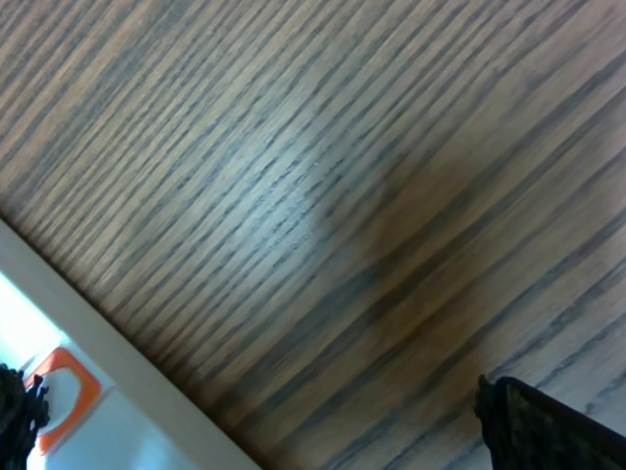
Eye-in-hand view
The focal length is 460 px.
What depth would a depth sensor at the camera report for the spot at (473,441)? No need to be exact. around 11 cm
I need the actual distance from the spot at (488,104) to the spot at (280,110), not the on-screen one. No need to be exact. around 5 cm
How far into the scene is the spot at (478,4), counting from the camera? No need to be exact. around 11 cm
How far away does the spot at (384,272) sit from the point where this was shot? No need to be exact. around 11 cm
